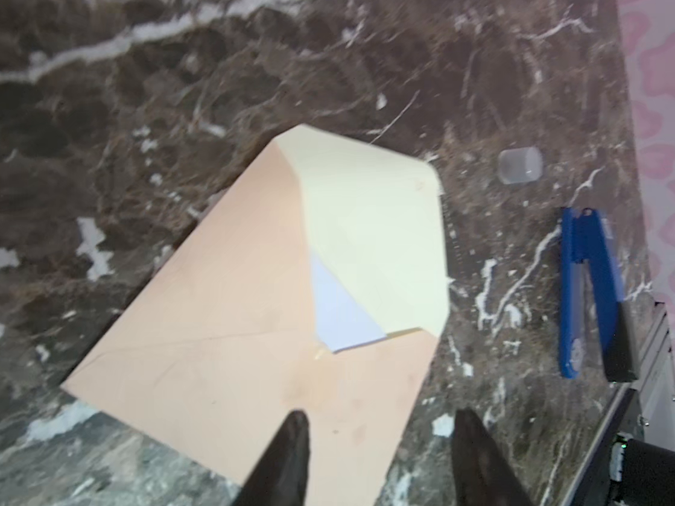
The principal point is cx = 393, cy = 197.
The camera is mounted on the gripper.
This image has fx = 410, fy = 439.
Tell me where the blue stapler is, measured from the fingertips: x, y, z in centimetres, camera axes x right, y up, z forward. (19.7, 2.0, 29.2)
